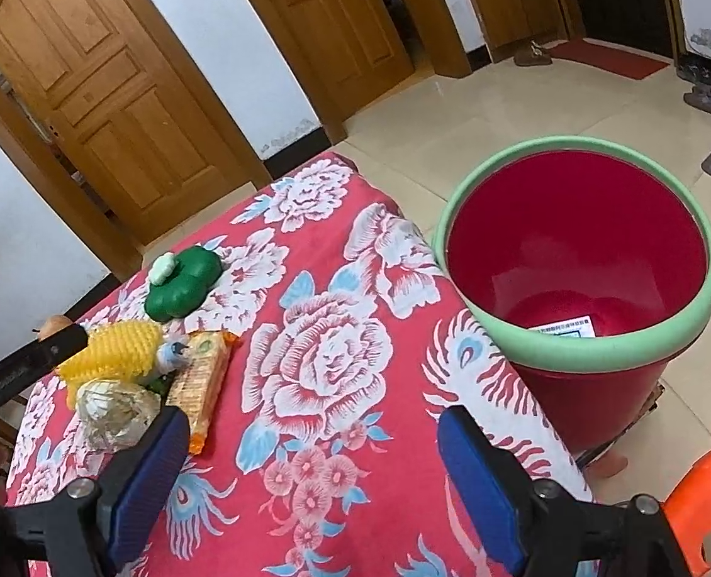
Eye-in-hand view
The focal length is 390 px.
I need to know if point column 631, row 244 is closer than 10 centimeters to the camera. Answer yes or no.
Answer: no
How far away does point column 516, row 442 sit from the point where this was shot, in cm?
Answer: About 16.5 centimeters from the camera.
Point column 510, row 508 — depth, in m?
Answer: About 0.069 meters.
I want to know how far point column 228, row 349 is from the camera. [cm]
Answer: 28.0 centimeters.
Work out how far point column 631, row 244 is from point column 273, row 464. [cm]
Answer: Estimated: 38.7 centimeters.
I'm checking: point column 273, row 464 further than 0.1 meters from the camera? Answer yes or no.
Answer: yes
